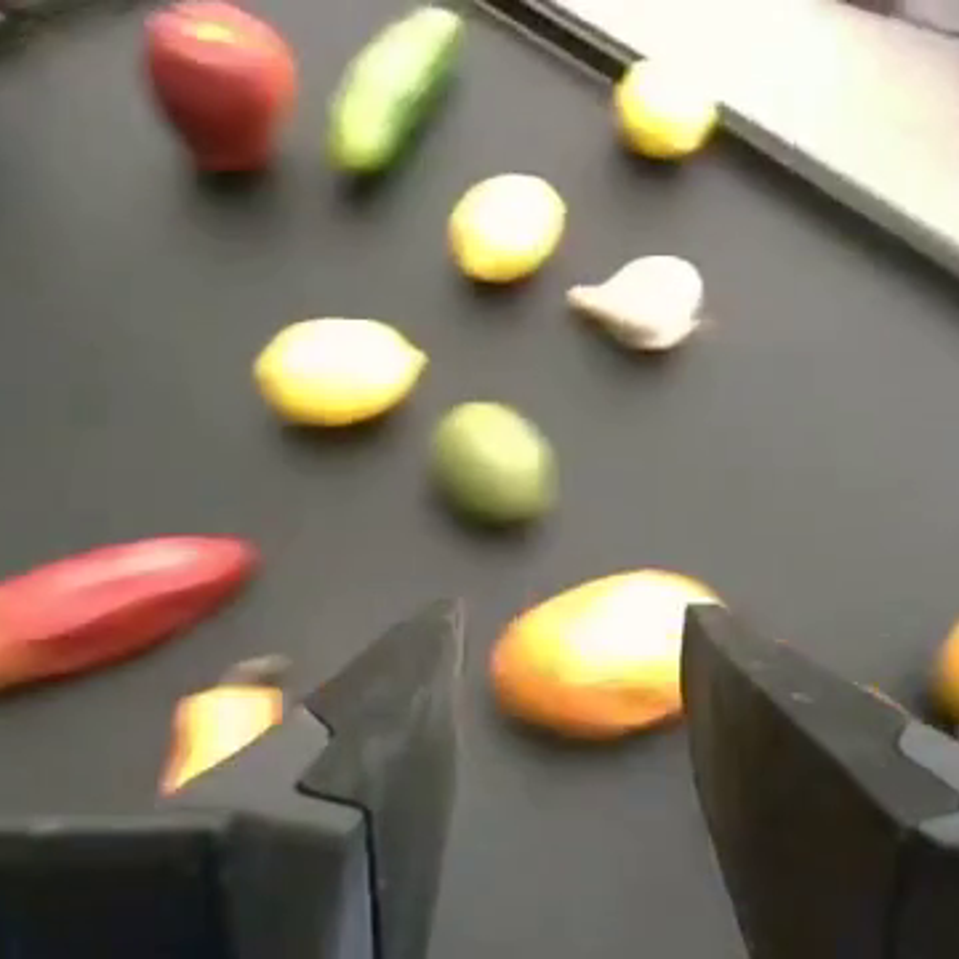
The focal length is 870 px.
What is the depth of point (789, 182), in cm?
55.0
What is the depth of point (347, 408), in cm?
41.0
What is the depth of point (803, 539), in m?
0.424
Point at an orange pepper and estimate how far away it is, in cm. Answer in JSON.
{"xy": [606, 653], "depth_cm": 32.2}
